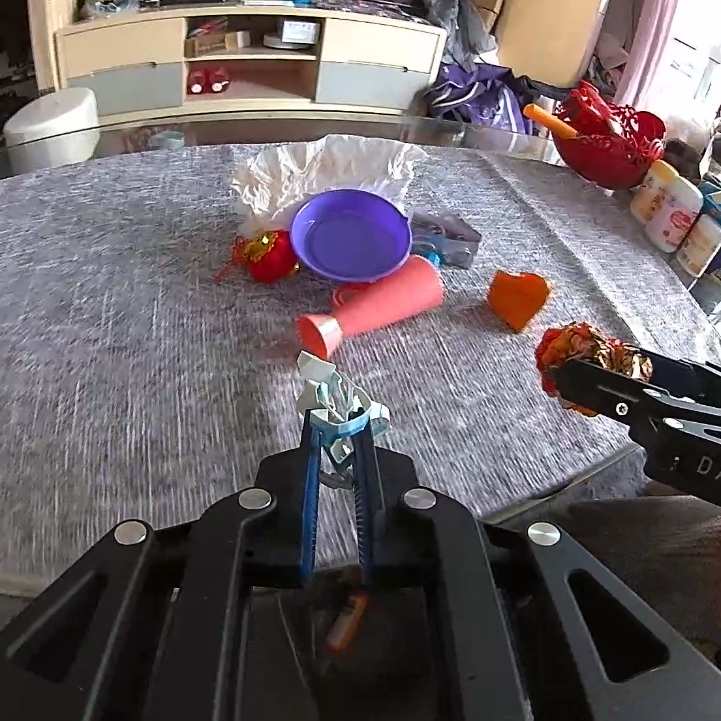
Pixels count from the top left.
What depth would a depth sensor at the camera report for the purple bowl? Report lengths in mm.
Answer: 264 millimeters
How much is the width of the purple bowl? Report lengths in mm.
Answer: 78 millimeters
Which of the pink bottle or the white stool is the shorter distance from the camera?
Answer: the pink bottle
